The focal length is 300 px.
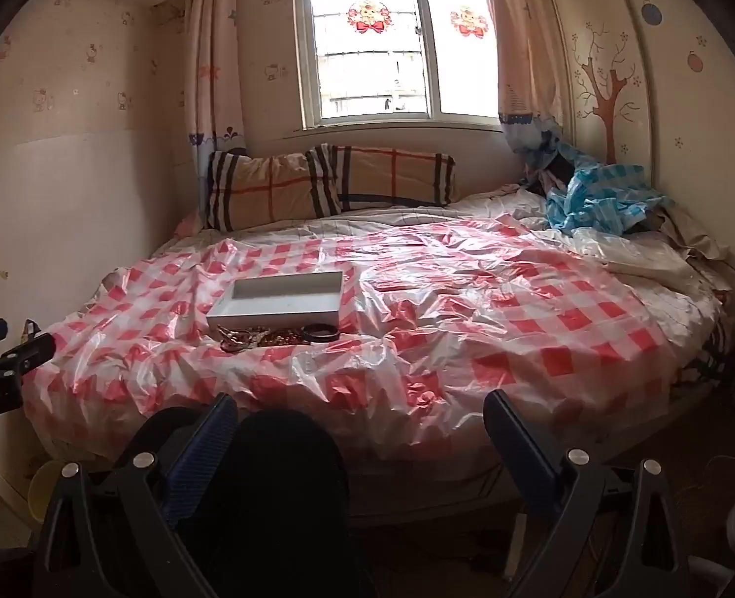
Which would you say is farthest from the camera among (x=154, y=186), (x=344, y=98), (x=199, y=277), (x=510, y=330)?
(x=344, y=98)

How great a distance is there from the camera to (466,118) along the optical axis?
3.811 feet

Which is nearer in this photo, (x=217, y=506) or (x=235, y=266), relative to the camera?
(x=217, y=506)

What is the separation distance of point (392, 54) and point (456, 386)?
1415 mm

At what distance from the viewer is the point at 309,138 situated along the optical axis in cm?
119.6

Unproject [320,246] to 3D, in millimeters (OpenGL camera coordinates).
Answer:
(-135, 155, -873)

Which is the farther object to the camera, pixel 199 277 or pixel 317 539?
pixel 199 277

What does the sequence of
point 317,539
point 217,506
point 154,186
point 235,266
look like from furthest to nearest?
point 154,186 > point 235,266 > point 217,506 > point 317,539

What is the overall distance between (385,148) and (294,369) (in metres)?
1.108

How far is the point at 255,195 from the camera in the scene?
114.0cm

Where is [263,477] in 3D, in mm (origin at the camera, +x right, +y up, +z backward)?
(-97, -166, -236)

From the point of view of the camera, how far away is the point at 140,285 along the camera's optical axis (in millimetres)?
691

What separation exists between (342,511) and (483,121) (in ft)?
4.914

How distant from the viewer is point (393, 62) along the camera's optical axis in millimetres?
1080

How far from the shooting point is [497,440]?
0.096 m

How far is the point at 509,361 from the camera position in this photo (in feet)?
1.270

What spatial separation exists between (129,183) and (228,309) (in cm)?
85.0

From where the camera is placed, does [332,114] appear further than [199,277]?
Yes

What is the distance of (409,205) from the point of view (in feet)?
4.001

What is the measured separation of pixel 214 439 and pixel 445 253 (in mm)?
735

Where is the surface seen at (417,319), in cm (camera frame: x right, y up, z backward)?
(8.9, -3.5, -53.2)

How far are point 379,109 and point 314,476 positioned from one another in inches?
56.07

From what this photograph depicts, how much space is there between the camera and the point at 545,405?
13.01 inches
